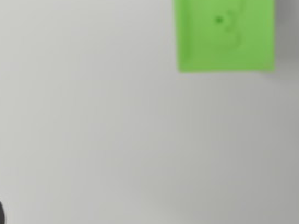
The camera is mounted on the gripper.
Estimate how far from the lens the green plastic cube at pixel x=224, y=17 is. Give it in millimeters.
298 mm

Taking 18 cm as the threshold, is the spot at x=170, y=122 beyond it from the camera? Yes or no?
yes

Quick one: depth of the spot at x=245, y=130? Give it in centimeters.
42.5 cm

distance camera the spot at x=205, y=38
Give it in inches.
12.0 in

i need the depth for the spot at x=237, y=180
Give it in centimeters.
44.1 cm

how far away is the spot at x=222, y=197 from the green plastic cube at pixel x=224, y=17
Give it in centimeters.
19.3 cm

